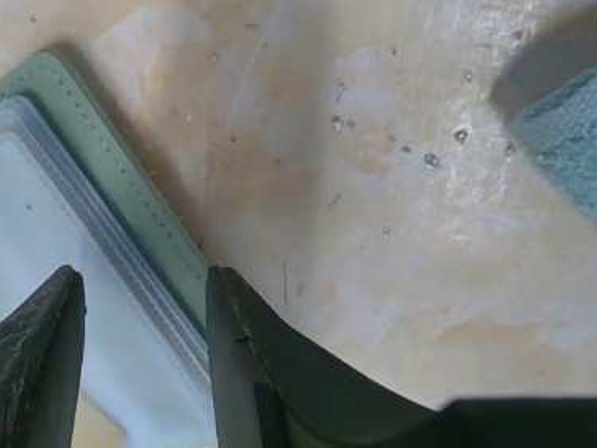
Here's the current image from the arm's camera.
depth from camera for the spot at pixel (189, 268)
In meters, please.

about 0.164 m

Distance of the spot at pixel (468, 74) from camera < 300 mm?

yes

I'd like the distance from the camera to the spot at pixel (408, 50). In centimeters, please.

about 14.3 cm

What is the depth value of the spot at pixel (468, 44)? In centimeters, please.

about 14.2 cm

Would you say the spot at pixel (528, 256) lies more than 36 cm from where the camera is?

no

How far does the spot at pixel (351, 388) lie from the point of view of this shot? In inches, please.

about 3.4 in

